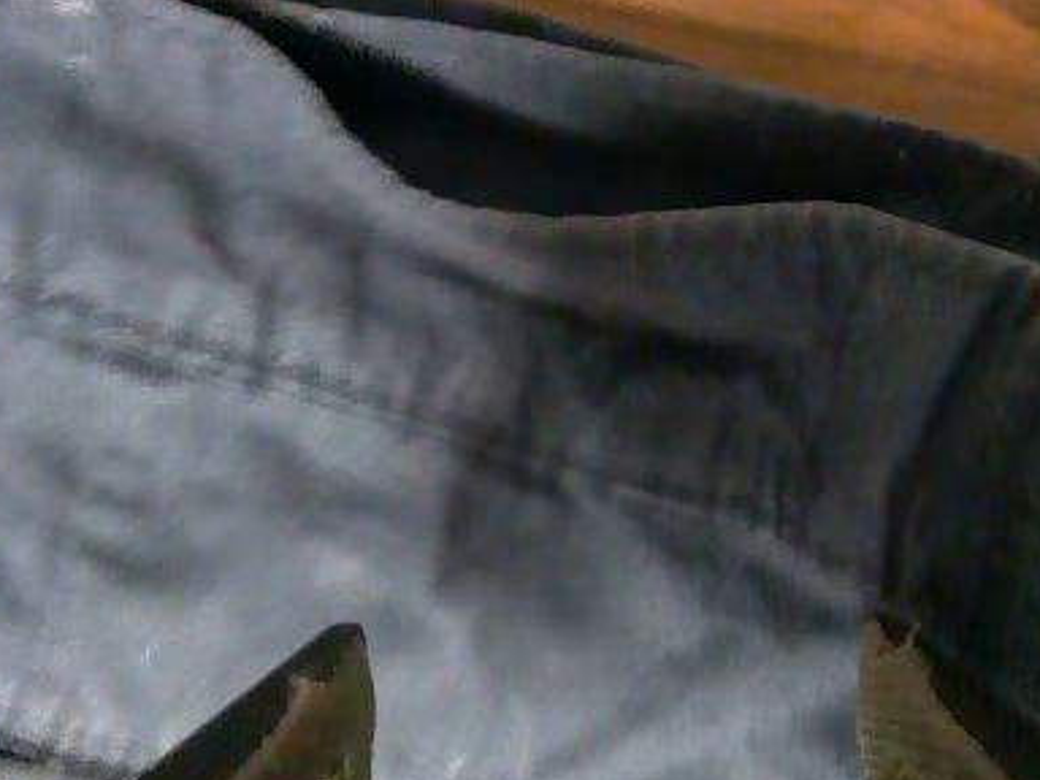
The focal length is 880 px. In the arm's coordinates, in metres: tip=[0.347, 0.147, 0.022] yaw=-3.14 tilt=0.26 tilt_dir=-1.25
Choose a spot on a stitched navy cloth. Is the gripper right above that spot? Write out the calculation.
Stitched navy cloth: pixel (293, 375)
Where the gripper would land: (620, 620)
Offset right in the image ≈ -0.042 m
Offset up in the image ≈ 0.031 m
Image right, in the arm's axes = (cos(yaw), sin(yaw)) = (cos(-3.14), sin(-3.14)) = (-1.000, -0.002)
Image up, in the arm's axes = (-sin(yaw), cos(yaw)) = (0.002, -1.000)
Move = offset right × image right + offset up × image up = -0.042 × (-1.000, -0.002) + 0.031 × (0.002, -1.000) = (0.042, -0.031) m
Goal = tip + move = (0.347, 0.147) + (0.042, -0.031) = (0.389, 0.116) m
Length of the move = √(0.042² + (-0.031)²) = 0.052 m
Lined up (within 0.02 m)? 0.052 ≥ 0.02, so no
